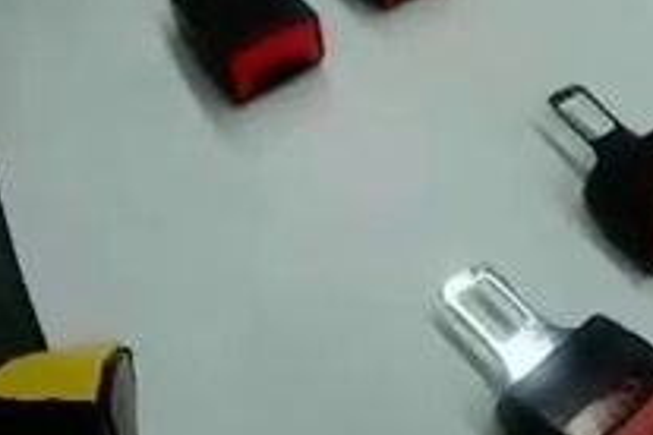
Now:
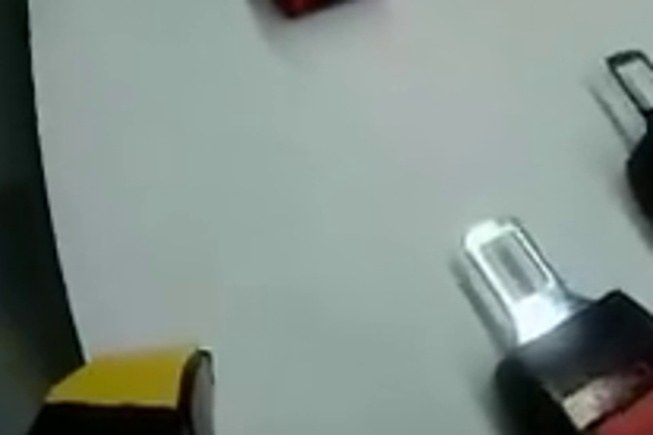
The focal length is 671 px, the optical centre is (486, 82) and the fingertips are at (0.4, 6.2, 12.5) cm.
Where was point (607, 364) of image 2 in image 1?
[599, 386]
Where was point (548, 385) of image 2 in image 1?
[548, 414]
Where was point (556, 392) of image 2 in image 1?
[557, 420]
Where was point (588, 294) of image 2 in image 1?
[568, 324]
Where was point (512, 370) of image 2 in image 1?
[511, 406]
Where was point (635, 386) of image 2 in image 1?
[630, 401]
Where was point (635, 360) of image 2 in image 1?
[625, 378]
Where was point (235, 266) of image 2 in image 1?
[223, 350]
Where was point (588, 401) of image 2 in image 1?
[588, 423]
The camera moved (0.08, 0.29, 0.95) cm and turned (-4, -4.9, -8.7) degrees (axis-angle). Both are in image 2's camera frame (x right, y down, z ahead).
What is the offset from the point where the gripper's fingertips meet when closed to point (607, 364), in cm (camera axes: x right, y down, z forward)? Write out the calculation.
Same point in image 1: (599, 386)
Lens distortion: too large to triangulate
Estimated depth ~ 18.7 cm
Right of the camera ~ 3.6 cm
Down from the camera ~ 8.5 cm
From the fingertips = (right, down, depth) - fingertips = (3.6, 8.5, 18.7) - (0.4, 6.2, 12.5) = (3.2, 2.3, 6.2) cm
Is that point where the fingertips would close? no
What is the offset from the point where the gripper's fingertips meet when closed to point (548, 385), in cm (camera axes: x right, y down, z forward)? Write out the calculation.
Same point in image 1: (548, 414)
Lens distortion: too large to triangulate
Estimated depth ~ 18.2 cm
Right of the camera ~ 1.8 cm
Down from the camera ~ 8.9 cm
From the fingertips = (right, down, depth) - fingertips = (1.8, 8.9, 18.2) - (0.4, 6.2, 12.5) = (1.4, 2.7, 5.7) cm
Is that point where the fingertips would close? no
